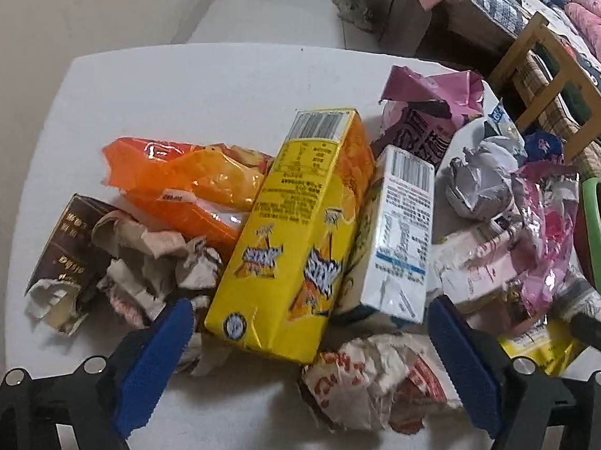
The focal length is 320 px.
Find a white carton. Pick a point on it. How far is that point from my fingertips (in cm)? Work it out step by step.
Where the fingertips would meet: at (311, 298), depth ≈ 13.1 cm
White carton: at (398, 239), depth ≈ 17.1 cm
Forward = object depth − fingertip depth = 17.1 − 13.1 = 4.0 cm
Right of the fingertips ≈ 4.7 cm
Down from the fingertips ≈ -2.1 cm
Total distance = √(forward² + right² + down²) = √(4.0² + 4.7² + (-2.1)²) = 6.5 cm
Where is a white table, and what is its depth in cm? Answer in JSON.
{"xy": [218, 98], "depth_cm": 25.9}
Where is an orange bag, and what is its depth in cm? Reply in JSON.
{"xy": [186, 187], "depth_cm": 14.5}
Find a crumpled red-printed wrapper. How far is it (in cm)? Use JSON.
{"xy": [374, 380], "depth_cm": 13.0}
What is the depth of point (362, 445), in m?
0.159
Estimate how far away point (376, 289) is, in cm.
15.4
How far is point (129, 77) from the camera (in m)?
0.249
